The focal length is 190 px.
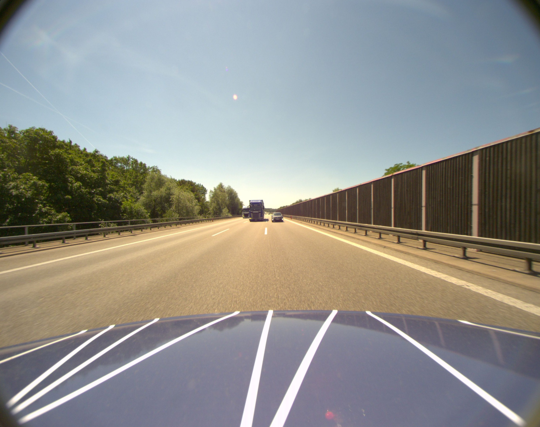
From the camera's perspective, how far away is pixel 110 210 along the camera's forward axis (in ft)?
64.6

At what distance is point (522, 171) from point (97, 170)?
29286 mm

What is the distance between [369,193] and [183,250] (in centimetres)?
1152

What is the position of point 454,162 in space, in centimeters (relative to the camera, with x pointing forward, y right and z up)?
(675, 652, 188)

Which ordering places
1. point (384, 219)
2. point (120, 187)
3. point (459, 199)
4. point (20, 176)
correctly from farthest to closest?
1. point (120, 187)
2. point (20, 176)
3. point (384, 219)
4. point (459, 199)

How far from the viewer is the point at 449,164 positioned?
691 centimetres

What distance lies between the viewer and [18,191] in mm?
12203

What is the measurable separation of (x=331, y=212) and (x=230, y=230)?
1061cm

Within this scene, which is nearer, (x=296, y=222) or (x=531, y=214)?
(x=531, y=214)

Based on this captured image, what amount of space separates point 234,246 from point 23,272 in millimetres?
6949

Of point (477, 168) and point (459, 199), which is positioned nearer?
point (477, 168)

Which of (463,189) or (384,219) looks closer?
(463,189)

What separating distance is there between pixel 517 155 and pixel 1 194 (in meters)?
24.1

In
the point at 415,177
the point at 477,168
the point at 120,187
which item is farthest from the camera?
the point at 120,187

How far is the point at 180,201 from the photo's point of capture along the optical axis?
3507 centimetres

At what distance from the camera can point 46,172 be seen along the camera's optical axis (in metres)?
15.3

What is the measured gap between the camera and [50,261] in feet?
24.2

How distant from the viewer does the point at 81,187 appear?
16.6 metres

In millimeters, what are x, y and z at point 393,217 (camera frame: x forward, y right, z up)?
(10099, 6510, -100)

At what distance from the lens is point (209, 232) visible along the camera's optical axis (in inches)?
662

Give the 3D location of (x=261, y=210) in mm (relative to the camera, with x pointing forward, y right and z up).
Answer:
(33803, -1609, 908)

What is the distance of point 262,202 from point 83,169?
22942 mm

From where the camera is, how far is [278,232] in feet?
51.3
